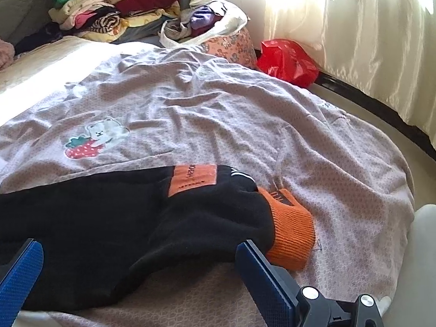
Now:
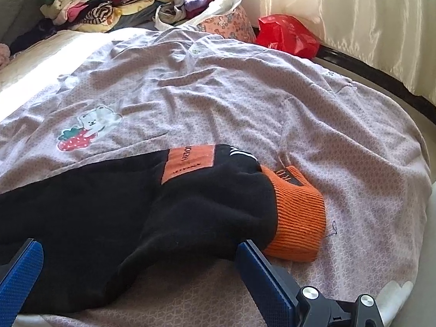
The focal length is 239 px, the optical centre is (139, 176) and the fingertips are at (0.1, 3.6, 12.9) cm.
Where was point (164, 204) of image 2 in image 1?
[172, 216]
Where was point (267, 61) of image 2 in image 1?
[269, 90]
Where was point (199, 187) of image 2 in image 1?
[204, 202]
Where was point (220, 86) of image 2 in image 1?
[223, 110]
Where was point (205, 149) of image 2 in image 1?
[208, 169]
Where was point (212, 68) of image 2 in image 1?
[217, 92]
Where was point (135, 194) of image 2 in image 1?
[142, 204]
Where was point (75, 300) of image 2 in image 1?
[81, 299]
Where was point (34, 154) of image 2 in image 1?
[42, 159]
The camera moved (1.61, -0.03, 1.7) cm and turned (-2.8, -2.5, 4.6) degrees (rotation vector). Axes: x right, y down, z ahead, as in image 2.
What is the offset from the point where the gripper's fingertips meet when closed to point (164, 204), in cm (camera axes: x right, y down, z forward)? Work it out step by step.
Match in image 1: (172, 216)
Lens distortion: small
Without the rotation = (172, 216) rotated by (2.8, 2.5, -4.6) degrees = (185, 201)
Disparity in x = 185 - 164 = 21 px
Pixels from centre = 185 - 139 = 46 px
Depth = (focal length · move right - pixels from centre · move ahead) / disparity = (239 · 1.61 - 46 · 1.7) / 21 = (384.79 - 78.2) / 21 = 306.59 / 21 = 14.6 cm
Right of the camera = (x - centre x) · depth / focal length = (164 - 139) · 14.6 / 239 = 1.5 cm
Down from the camera = (y - centre y) · depth / focal length = (204 - 176) · 14.6 / 239 = 1.7 cm
Offset = (right, down, depth) - fingertips = (1.5, 1.7, 14.6) - (0.1, 3.6, 12.9) = (1.4, -1.9, 1.7) cm
Between the fingers? no
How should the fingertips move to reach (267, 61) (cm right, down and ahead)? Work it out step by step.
Match in image 1: (269, 90)
Lens distortion: too large to triangulate
Depth by eye ≈ 24.5 cm
Right of the camera ≈ 16.2 cm
Down from the camera ≈ -14.7 cm
Offset = (right, down, depth) - fingertips = (16.2, -14.7, 24.5) - (0.1, 3.6, 12.9) = (16.1, -18.3, 11.6) cm
Between the fingers? no
